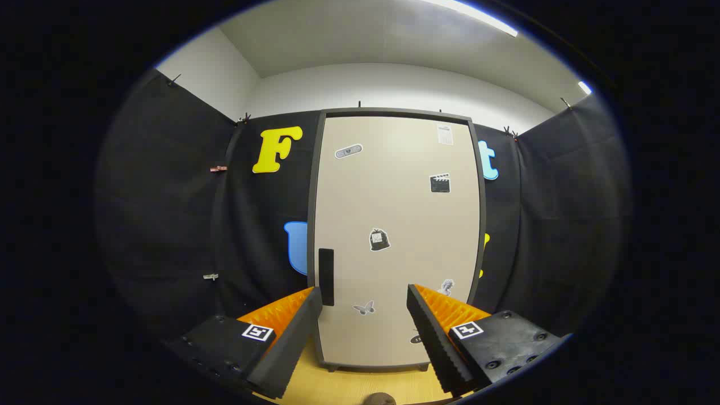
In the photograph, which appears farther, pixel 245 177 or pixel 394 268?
pixel 245 177

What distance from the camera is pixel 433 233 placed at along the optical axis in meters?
0.346

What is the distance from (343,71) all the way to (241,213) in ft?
4.194

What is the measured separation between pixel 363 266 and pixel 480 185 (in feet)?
1.043

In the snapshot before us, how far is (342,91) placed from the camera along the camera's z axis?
99.8 centimetres

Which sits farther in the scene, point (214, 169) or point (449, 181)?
point (214, 169)

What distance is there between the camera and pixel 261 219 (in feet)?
2.720

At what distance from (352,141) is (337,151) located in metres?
0.040

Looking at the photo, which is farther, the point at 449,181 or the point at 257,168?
the point at 257,168

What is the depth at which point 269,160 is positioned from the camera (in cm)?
87.1

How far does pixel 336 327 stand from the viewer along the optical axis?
0.345 metres

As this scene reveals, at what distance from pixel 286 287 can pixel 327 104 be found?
1194 mm

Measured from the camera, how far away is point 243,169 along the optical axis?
86.2 cm

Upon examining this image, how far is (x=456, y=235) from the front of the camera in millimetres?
340

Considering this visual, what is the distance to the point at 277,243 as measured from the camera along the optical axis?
812 mm

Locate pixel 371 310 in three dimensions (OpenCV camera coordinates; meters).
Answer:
(0.023, 0.272, 0.343)

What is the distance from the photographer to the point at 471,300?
310 mm

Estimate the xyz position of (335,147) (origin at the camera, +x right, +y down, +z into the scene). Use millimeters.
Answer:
(-55, -139, 387)

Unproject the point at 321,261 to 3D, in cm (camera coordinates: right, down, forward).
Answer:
(-8.2, 14.2, 36.6)

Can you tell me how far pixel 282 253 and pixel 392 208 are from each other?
2.222ft

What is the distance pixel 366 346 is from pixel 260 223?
2.520ft
